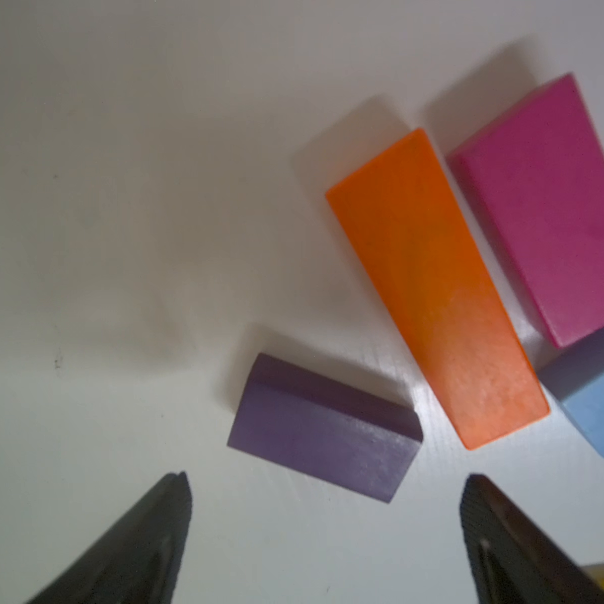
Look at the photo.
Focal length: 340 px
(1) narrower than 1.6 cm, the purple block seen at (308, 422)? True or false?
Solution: False.
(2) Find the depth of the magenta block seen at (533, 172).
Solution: About 8.1 cm.
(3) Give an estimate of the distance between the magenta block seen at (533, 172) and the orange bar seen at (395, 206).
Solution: About 3.3 cm.
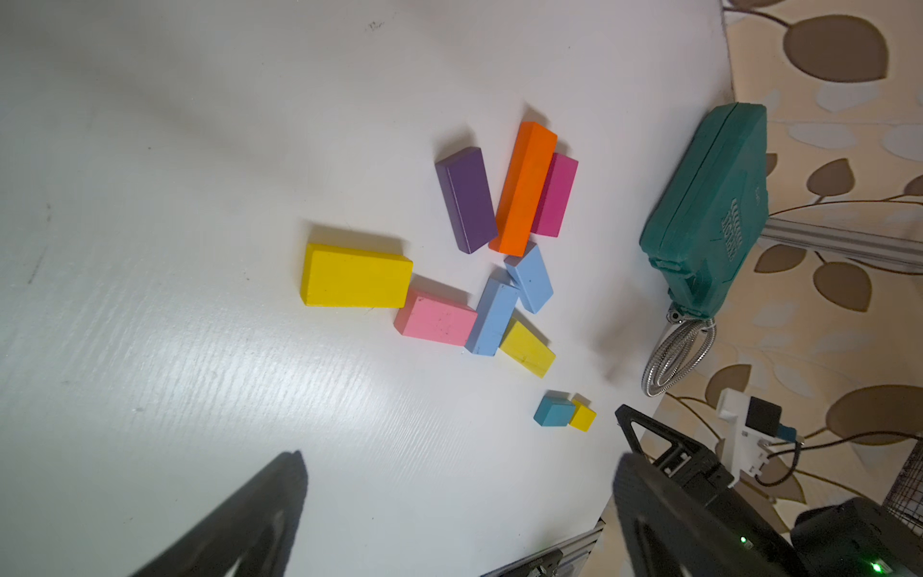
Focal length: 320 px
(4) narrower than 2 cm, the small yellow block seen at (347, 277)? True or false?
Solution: False.
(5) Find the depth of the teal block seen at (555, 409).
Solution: About 38.0 cm.
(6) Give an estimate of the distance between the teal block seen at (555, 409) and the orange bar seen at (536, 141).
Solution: About 28.4 cm.
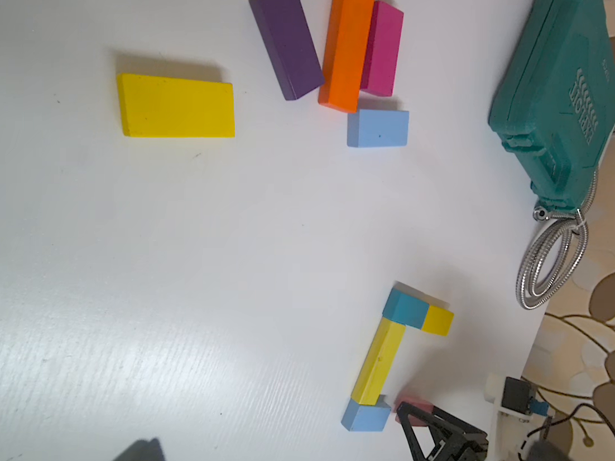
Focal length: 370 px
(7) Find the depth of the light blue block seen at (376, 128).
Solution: About 30.8 cm.
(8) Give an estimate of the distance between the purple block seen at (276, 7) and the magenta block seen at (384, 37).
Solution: About 9.4 cm.
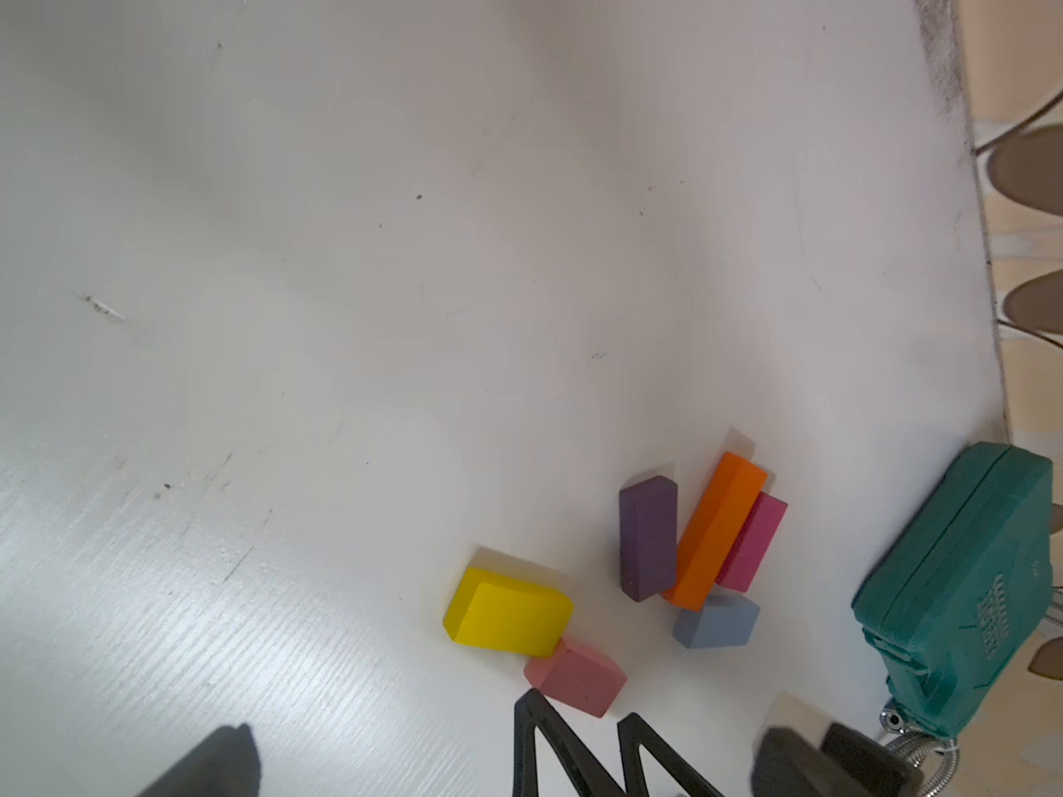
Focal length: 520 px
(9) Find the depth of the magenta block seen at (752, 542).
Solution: About 31.6 cm.
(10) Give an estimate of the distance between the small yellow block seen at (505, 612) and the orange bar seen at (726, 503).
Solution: About 14.4 cm.
